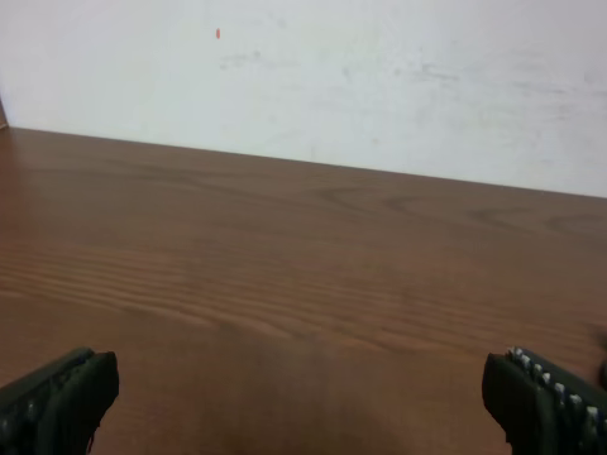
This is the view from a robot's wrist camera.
the spot at 516,296 depth (centimeters) = 38.6
spatial distance the spot at 576,196 to the pale white wall seen at 401,76 (centimeters) = 30.8
distance camera to the pale white wall seen at 401,76 (centimeters) = 54.7
depth reading for the spot at 395,125 (centimeters) = 58.2
